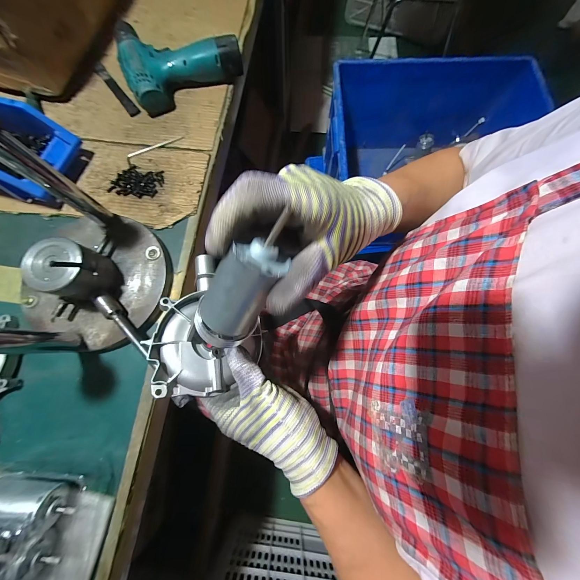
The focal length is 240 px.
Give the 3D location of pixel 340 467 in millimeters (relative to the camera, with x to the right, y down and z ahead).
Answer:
(49, 172, 235)

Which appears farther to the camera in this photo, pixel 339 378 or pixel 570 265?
pixel 339 378

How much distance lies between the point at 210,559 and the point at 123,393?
2.261ft

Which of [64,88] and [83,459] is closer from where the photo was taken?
[83,459]

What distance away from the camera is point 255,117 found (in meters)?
1.141

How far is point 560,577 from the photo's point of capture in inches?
3.79

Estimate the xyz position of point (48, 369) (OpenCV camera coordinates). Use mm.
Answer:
(-316, 104, 319)

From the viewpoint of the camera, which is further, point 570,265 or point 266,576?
point 266,576

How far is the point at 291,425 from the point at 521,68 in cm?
108.6

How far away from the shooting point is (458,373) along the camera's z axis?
0.499 ft

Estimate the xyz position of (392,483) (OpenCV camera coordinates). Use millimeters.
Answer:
(70, 133, 167)

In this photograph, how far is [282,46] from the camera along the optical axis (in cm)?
98.0

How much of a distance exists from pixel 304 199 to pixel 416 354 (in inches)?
5.16

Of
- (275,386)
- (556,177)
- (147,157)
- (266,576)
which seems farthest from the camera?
(266,576)

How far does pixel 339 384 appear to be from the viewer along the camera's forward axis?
254 millimetres

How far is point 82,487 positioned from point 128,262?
10.81 inches

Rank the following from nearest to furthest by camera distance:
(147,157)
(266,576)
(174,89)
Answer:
(147,157) < (174,89) < (266,576)

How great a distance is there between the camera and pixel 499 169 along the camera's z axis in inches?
7.55

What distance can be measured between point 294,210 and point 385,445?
0.568 ft

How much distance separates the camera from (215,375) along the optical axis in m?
0.240

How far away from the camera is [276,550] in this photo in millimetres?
714

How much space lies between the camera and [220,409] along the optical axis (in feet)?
0.764

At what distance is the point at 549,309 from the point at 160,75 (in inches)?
23.22
